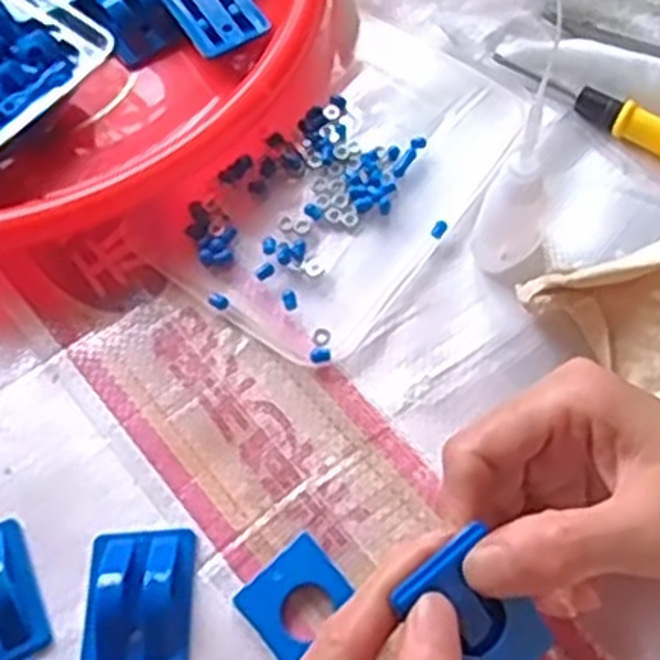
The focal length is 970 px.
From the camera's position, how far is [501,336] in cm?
39.3

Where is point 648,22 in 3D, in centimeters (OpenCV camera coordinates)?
(15.9, -15.3, 45.6)

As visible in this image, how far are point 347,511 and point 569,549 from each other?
0.108 metres

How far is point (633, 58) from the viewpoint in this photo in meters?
0.420

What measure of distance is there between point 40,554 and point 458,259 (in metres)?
0.189

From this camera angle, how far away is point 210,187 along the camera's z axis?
419 millimetres

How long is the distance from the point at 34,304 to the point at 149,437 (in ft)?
0.249

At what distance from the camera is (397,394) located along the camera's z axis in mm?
386

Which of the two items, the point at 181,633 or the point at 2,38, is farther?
the point at 2,38

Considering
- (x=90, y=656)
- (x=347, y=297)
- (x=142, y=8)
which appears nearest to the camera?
(x=90, y=656)

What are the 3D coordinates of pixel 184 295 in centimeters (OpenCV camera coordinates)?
(-5.7, -1.5, 40.6)

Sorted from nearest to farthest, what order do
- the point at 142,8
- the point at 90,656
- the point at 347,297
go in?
the point at 90,656, the point at 347,297, the point at 142,8

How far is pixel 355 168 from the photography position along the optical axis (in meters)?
0.420

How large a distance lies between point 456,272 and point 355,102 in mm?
96

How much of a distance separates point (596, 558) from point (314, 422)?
13.4 centimetres

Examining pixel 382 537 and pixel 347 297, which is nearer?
pixel 382 537

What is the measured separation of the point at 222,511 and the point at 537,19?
0.869ft

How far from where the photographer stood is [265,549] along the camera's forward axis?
1.199ft

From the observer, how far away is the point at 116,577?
35.6cm

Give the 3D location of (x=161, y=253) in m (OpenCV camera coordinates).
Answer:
(-0.068, -0.033, 0.414)

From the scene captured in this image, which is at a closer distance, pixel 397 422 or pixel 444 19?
pixel 397 422

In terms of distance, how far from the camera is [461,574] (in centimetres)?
29.2

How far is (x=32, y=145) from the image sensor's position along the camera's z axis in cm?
44.5
